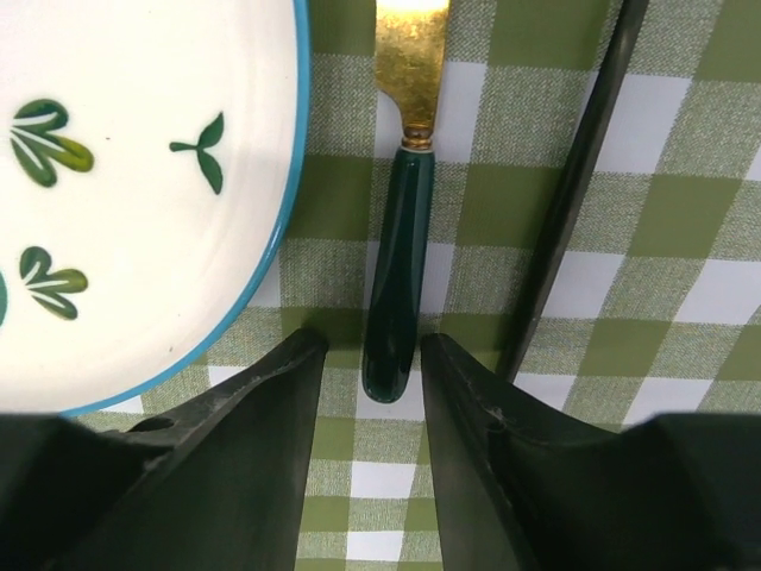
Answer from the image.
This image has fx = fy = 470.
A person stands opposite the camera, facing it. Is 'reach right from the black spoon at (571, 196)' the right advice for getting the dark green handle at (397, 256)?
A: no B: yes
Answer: B
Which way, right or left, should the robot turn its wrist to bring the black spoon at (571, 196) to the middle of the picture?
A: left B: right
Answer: B
